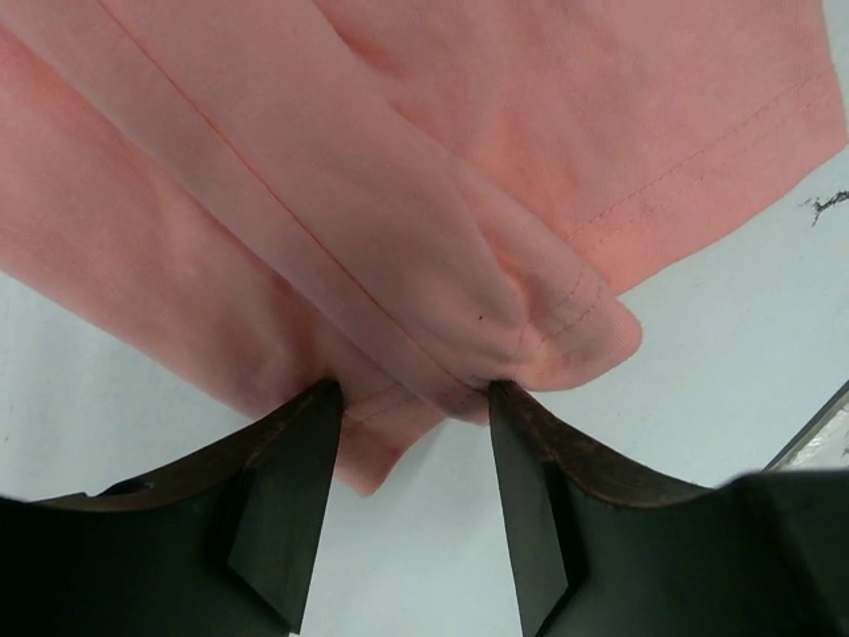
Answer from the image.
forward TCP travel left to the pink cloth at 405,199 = 9mm
